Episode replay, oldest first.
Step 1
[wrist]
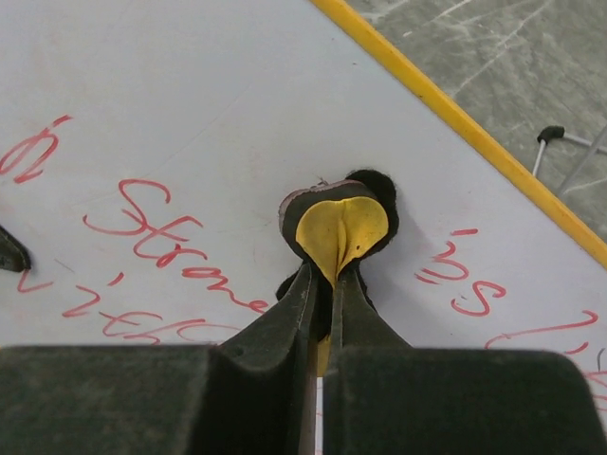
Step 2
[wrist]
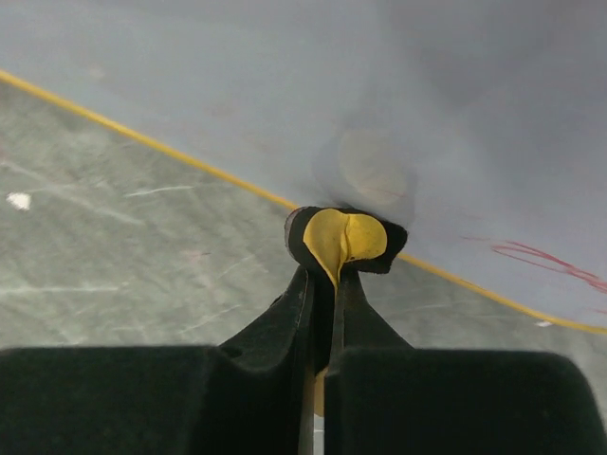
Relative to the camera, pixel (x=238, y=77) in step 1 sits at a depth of 134 mm.
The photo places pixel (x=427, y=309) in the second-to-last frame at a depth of 161 mm.
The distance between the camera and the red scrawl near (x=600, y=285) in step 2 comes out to 192 mm.
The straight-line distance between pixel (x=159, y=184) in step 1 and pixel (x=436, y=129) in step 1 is 106 mm.
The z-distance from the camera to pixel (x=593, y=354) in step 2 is 208 mm.
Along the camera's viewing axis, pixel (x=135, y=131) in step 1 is 156 mm out.
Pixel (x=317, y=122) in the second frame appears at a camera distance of 175 mm.
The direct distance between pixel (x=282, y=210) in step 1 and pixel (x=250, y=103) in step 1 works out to 37 mm.
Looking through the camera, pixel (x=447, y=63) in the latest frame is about 161 mm away.
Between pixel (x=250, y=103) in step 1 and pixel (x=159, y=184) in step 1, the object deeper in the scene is pixel (x=159, y=184) in step 1.
